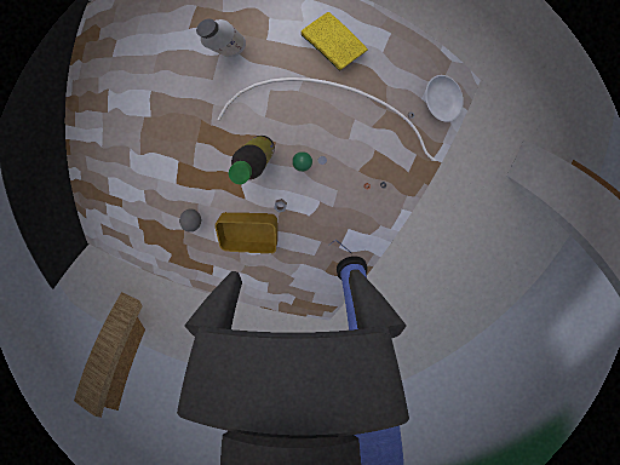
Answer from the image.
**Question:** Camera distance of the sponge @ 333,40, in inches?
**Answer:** It's about 9.5 in away.

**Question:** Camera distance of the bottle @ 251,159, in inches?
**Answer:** It's about 10.5 in away.

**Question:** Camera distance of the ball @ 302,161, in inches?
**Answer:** It's about 14.4 in away.

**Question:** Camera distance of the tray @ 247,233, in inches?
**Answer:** It's about 19.7 in away.

